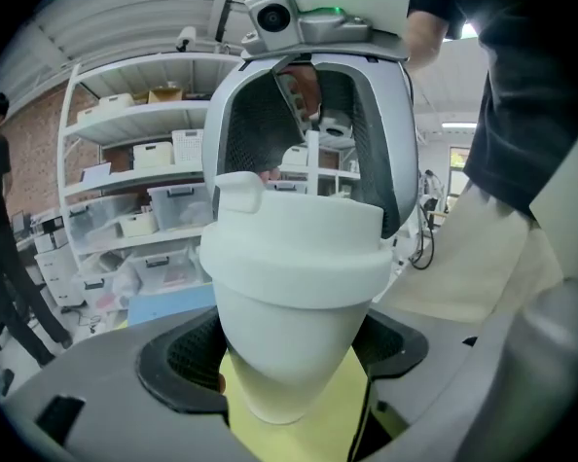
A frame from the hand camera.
Between the surface at (294, 147) and the white bottle seen at (292, 320), the nearer to the camera turns out to be the white bottle seen at (292, 320).
In the depth comparison of the surface at (214, 114) and the surface at (406, 233), the closer one is the surface at (214, 114).
The surface at (307, 335) appears at a camera distance of 6.6 cm.
The z-distance from the camera to the surface at (256, 126) is 9.1 cm.
Checking the surface at (265, 245) against the surface at (168, 204), the farther from the camera turns out to be the surface at (168, 204).
